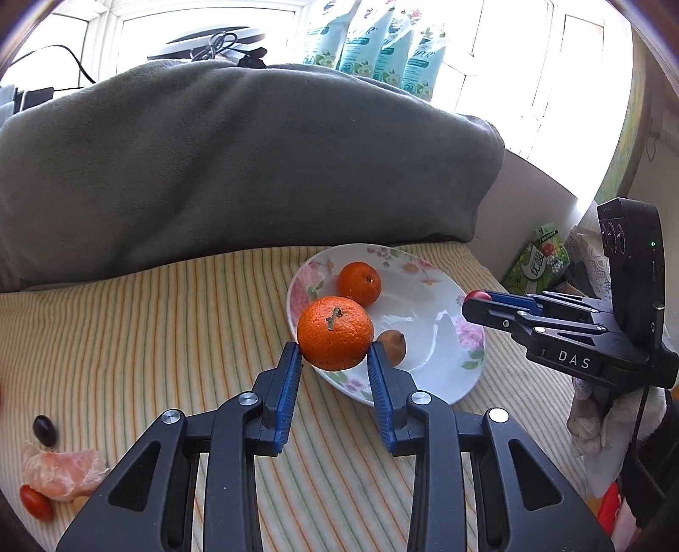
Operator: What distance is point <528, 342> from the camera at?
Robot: approximately 11.5 cm
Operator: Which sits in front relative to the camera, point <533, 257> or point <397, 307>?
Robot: point <397, 307>
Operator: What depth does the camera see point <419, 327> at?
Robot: approximately 23.7 cm
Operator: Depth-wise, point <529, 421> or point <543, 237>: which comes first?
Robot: point <529, 421>
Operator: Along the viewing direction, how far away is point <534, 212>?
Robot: approximately 47.1 cm
